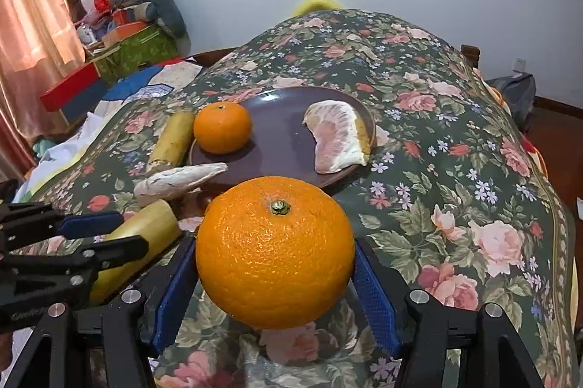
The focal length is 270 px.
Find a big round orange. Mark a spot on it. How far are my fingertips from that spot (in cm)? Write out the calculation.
Where the fingertips would meet: pixel (274, 251), depth: about 12.9 cm
Big round orange: pixel (276, 250), depth: about 8.6 cm
Ahead = object depth - fingertip depth = 8.6 - 12.9 = -4.3 cm
Right of the fingertips: about 0.0 cm
Down from the fingertips: about -1.2 cm
Total distance = sqrt(ahead^2 + right^2 + down^2) = sqrt((-4.3)^2 + 0.0^2 + (-1.2)^2) = 4.5 cm
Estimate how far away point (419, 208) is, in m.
0.199
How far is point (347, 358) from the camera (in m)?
0.121
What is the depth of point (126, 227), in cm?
18.9
